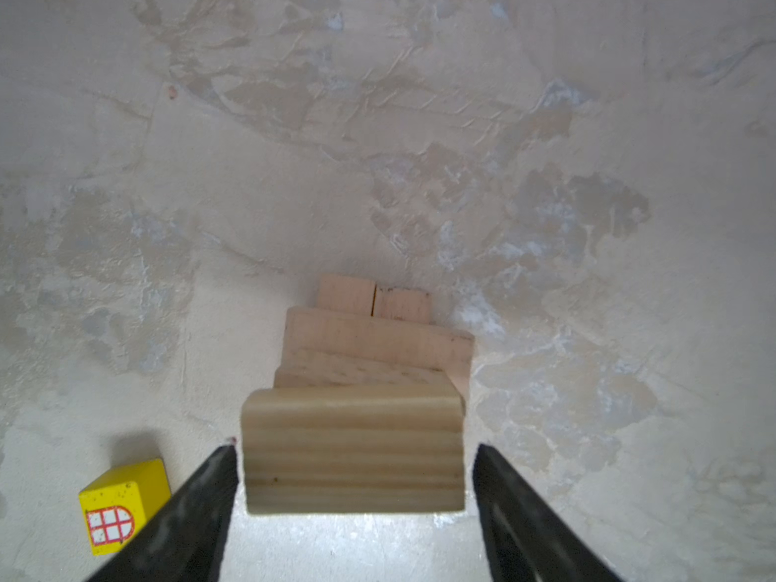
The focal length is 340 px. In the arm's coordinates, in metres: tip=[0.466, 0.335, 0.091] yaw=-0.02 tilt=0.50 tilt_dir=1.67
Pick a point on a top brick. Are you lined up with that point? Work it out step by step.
Top brick: at (352, 481)
Spot straight below the gripper: (352, 471)
Gap right in the picture: about 0.000 m
Gap up in the picture: about 0.000 m
Picture right, in the arm's axes = (cos(yaw), sin(yaw)) = (cos(-0.02), sin(-0.02)) = (1.000, -0.020)
Picture up, in the arm's axes = (-sin(yaw), cos(yaw)) = (0.020, 1.000)
Move = gap right * picture right + gap up * picture up = 0.000 * (1.000, -0.020) + 0.000 * (0.020, 1.000) = (0.000, 0.000) m
New position = tip + move = (0.466, 0.335) + (0.000, 0.000) = (0.466, 0.335) m
Length of the move = sqrt(0.000^2 + 0.000^2) = 0.000 m
Lined up (within 0.02 m)? 0.000 < 0.02, so yes
